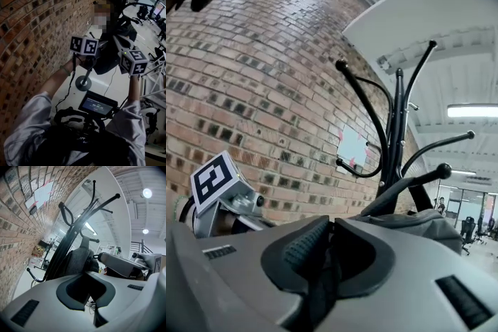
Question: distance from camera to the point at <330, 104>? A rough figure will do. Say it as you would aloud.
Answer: Sixty-one centimetres

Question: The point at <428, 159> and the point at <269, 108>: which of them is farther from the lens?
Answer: The point at <428, 159>

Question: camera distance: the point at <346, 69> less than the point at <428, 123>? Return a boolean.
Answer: True

